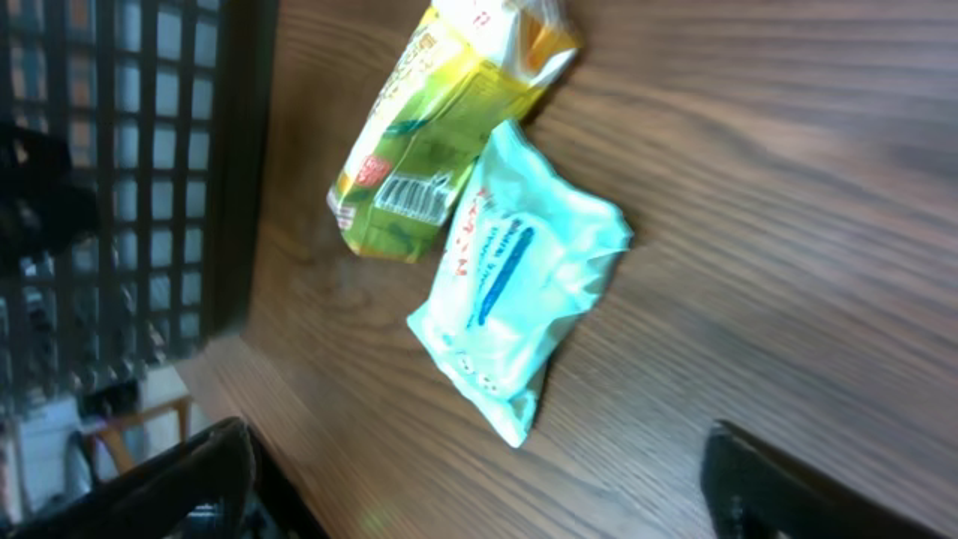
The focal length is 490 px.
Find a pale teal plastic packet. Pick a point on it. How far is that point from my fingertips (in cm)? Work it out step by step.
Where the fingertips would meet: pixel (473, 445), depth ~ 9.5 cm
Pale teal plastic packet: pixel (541, 237), depth ~ 19.4 cm
Forward = object depth - fingertip depth = 19.4 - 9.5 = 9.9 cm
Right of the fingertips ~ 2.7 cm
Down from the fingertips ~ -4.7 cm
Distance = sqrt(forward**2 + right**2 + down**2) = sqrt(9.9**2 + 2.7**2 + (-4.7)**2) = 11.3 cm
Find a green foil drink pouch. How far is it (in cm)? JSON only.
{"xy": [490, 50], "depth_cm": 18.0}
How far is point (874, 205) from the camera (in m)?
0.148
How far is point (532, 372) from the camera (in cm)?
21.1
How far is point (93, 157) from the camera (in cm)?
29.3
